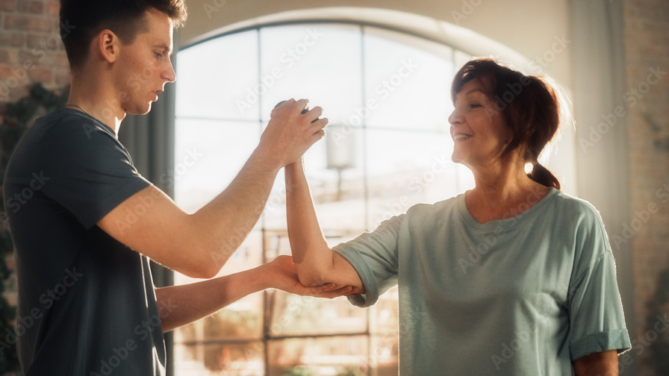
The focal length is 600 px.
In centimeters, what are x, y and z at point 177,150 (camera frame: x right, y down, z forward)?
(-114, -27, 433)

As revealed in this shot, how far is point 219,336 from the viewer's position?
4.50 meters

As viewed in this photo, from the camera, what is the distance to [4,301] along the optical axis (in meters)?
3.16

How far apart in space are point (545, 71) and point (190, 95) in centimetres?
302

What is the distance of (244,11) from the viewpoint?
4279mm

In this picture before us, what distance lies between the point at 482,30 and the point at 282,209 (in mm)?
2269

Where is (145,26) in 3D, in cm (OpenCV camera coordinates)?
(-43, -37, 135)

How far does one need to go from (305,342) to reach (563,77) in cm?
318

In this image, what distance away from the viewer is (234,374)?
451cm

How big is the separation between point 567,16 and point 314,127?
4.68 m

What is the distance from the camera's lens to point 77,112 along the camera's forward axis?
47.5 inches

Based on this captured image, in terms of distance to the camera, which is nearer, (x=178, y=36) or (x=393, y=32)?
(x=178, y=36)

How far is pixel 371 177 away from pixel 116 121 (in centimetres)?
394

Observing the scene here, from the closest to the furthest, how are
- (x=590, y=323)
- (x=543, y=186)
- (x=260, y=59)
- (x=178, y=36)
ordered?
1. (x=590, y=323)
2. (x=543, y=186)
3. (x=178, y=36)
4. (x=260, y=59)

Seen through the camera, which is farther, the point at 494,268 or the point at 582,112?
the point at 582,112

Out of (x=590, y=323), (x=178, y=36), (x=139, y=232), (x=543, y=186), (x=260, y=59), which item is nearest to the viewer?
(x=139, y=232)

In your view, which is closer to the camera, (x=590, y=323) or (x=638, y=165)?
(x=590, y=323)

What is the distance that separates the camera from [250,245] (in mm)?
4774

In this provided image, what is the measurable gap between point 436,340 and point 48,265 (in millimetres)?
919

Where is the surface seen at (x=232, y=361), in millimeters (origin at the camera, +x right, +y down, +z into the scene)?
(-768, 1308, 4511)

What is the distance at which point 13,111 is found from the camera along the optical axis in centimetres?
326

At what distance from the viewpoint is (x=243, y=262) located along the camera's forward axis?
481 cm

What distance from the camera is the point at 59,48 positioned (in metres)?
3.40
